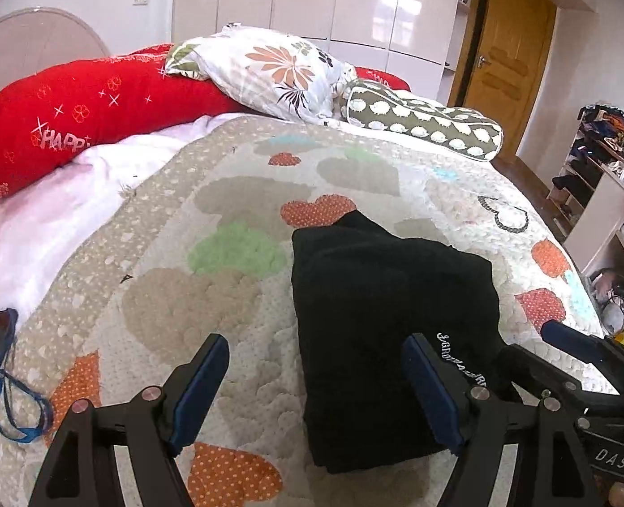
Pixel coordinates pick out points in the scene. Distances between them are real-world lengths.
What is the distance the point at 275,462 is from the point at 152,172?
41.8 cm

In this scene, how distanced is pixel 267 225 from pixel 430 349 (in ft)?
0.773

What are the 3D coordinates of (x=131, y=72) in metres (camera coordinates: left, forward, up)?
(0.391, 0.405, 0.396)

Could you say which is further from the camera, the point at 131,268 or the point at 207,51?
the point at 207,51

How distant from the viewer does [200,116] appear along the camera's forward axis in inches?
21.97

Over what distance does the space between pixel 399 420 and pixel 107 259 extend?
1.000 ft

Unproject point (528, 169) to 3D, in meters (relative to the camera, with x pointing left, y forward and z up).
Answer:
(-2.243, 2.124, 0.901)

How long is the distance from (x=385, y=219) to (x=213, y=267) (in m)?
0.207

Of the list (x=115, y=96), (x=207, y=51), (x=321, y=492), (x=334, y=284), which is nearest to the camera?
(x=321, y=492)

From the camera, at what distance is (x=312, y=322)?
174 mm

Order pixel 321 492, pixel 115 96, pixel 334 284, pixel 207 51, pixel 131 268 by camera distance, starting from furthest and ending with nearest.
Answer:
1. pixel 207 51
2. pixel 115 96
3. pixel 131 268
4. pixel 334 284
5. pixel 321 492

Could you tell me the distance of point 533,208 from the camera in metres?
0.434

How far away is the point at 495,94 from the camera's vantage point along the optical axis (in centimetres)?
192.4

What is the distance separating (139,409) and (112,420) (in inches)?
0.48

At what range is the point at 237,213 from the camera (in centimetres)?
31.0

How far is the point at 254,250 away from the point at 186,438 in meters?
0.218

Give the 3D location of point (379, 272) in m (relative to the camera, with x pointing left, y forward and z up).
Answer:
(-0.050, 0.199, -0.014)

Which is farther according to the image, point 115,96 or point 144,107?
point 144,107

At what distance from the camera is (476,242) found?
0.314 m

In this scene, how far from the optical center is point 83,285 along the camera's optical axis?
210 millimetres

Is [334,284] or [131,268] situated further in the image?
[131,268]

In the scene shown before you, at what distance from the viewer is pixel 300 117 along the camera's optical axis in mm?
552

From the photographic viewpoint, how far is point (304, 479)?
0.128 m
